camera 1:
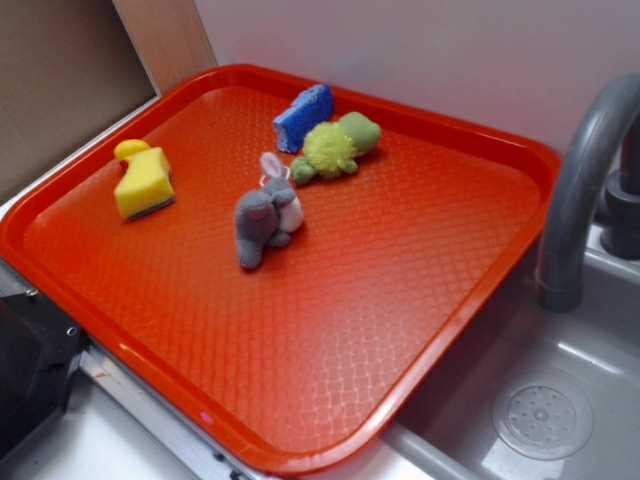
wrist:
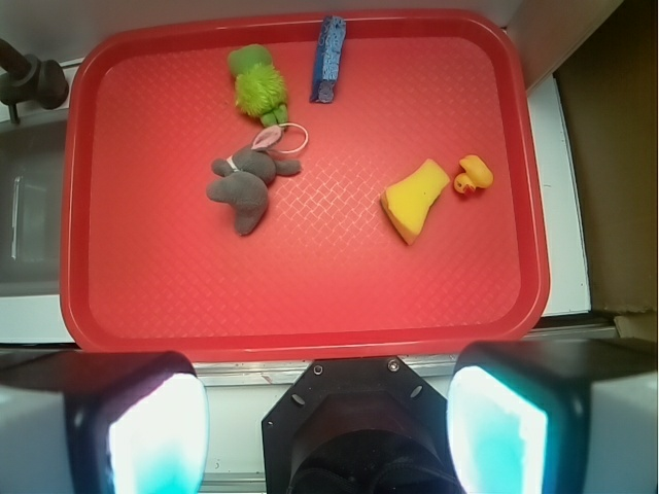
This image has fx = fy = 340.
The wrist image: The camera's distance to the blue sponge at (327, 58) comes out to 0.279 metres.
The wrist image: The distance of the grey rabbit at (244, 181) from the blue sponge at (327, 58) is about 0.129 metres.
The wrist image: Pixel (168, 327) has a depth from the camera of 0.288 metres.
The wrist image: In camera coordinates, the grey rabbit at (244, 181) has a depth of 0.254 metres.
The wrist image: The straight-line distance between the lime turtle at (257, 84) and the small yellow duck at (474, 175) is 0.190 metres.
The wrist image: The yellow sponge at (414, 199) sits 0.270 metres from the camera.
